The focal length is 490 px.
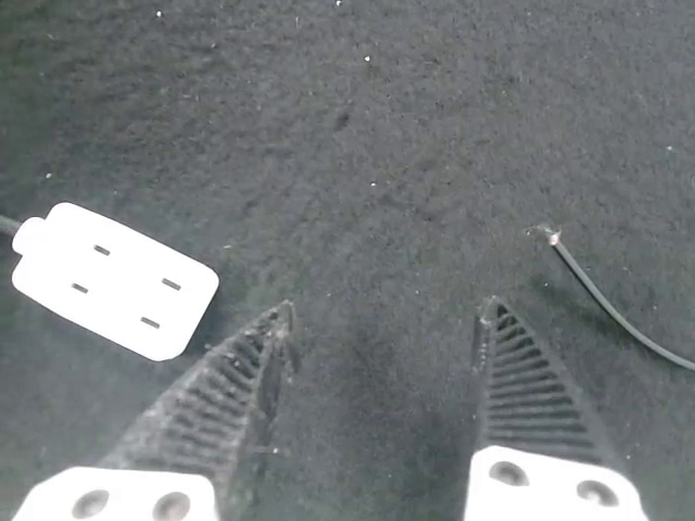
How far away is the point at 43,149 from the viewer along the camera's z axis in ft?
0.512

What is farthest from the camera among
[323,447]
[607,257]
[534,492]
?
[607,257]

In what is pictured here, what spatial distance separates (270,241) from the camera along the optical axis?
0.535 ft

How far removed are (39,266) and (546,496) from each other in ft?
0.441

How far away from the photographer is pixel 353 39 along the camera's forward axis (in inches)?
6.91

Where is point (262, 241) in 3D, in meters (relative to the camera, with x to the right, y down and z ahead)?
(-0.026, -0.004, 0.163)

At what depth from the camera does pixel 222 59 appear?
6.61 inches

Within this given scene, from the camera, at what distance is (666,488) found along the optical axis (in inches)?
6.83

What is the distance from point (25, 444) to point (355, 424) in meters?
0.099

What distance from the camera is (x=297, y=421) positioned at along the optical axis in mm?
157

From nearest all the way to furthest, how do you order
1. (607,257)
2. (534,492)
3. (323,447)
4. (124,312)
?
(534,492)
(124,312)
(323,447)
(607,257)

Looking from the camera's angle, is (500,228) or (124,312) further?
(500,228)

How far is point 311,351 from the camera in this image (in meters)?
0.161

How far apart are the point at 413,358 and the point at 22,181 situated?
5.38 inches

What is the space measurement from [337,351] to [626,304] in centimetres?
10.7

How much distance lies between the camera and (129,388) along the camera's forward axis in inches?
5.96

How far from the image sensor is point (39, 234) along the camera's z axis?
14.0cm

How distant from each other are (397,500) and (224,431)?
0.309 feet

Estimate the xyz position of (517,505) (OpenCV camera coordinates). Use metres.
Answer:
(0.025, 0.036, 0.071)

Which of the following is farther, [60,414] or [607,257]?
[607,257]

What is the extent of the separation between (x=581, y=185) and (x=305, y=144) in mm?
102

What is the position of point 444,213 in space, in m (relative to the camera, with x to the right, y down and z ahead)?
(0.036, -0.014, 0.173)

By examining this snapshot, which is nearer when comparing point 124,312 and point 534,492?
point 534,492
